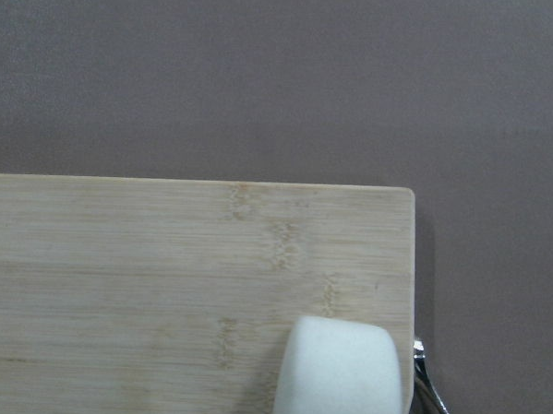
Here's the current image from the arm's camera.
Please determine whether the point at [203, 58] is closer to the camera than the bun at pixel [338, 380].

No

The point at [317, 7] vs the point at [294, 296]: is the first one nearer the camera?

No

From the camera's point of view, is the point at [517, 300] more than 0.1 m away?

Yes

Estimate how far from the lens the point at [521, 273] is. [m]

Approximately 0.182 m

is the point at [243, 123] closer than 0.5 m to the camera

Yes

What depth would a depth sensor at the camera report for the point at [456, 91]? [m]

Approximately 0.191 m

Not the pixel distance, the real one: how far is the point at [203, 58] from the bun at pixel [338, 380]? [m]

Approximately 0.146 m

